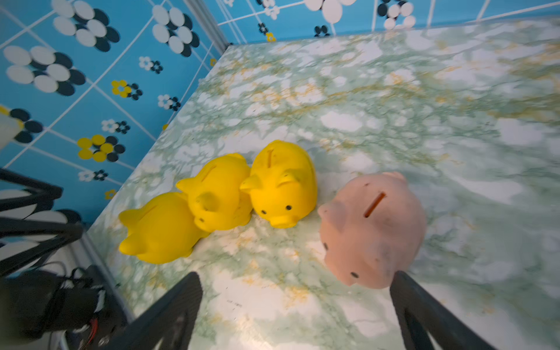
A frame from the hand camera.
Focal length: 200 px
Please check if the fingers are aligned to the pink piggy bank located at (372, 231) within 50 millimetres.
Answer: no
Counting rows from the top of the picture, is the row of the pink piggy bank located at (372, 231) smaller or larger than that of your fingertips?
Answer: smaller
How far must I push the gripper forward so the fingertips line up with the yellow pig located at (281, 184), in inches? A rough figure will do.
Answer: 6 inches
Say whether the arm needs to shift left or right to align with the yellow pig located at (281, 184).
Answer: left
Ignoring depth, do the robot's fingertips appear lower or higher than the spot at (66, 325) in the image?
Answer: higher
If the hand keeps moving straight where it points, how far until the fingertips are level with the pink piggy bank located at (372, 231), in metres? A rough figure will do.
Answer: 0.07 metres
